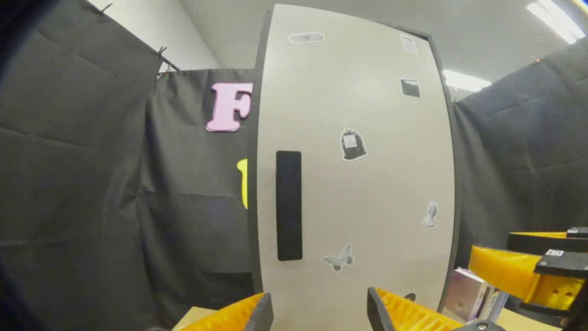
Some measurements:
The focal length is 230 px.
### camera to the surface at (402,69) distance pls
39.9 centimeters

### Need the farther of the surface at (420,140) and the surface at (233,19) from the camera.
the surface at (233,19)

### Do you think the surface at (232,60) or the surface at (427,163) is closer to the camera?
the surface at (427,163)

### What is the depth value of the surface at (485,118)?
110.2 centimeters

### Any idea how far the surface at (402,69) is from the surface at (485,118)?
127.3 centimeters

